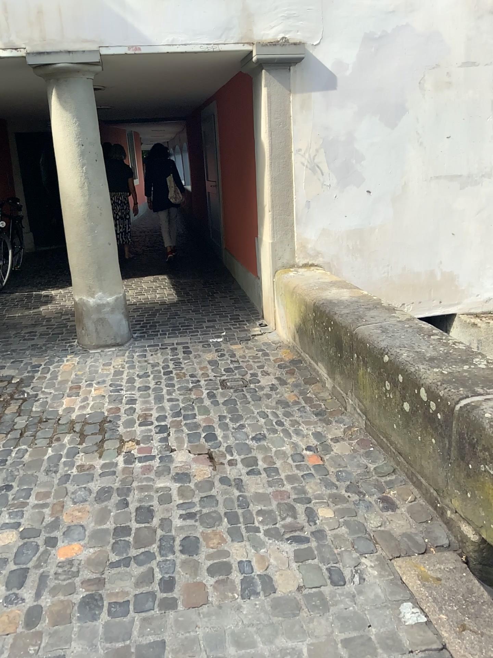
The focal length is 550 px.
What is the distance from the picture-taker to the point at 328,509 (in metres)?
2.45

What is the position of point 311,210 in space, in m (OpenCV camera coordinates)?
(0.55, -0.93, 4.59)

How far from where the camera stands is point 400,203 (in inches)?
185

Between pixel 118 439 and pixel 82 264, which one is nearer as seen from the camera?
pixel 118 439

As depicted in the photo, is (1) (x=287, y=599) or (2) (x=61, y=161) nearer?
(1) (x=287, y=599)

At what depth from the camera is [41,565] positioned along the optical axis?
2.14 metres

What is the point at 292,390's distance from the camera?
12.0 ft

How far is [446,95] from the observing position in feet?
14.8

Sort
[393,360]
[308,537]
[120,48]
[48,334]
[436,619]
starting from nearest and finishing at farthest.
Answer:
1. [436,619]
2. [308,537]
3. [393,360]
4. [120,48]
5. [48,334]

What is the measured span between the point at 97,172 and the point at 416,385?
3.00 m

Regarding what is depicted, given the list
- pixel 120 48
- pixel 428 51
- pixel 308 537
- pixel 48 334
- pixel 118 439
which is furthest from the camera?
pixel 48 334

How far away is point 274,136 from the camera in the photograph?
4.40m

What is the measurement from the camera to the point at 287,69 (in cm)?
426

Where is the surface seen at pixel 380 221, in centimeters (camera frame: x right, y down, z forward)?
(116, -87, 470)

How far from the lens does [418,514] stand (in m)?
2.40

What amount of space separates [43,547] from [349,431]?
1.69 metres

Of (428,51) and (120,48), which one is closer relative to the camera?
(120,48)

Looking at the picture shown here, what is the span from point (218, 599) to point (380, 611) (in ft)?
1.88

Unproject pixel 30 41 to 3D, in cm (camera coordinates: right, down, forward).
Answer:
(-151, -198, 386)

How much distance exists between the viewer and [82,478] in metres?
2.73

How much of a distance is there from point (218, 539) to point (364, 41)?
3847mm

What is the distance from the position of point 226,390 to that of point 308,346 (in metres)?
0.68

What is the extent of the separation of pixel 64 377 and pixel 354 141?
116 inches
